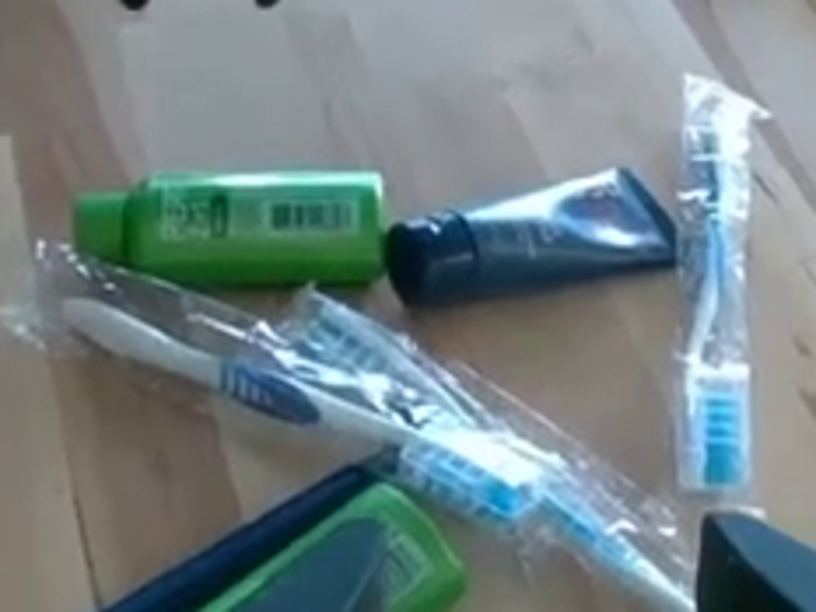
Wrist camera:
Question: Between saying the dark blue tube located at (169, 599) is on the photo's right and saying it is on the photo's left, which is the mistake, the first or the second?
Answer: the first

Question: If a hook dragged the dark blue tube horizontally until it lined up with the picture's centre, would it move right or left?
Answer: right

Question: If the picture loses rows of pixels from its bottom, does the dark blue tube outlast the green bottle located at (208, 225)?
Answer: no

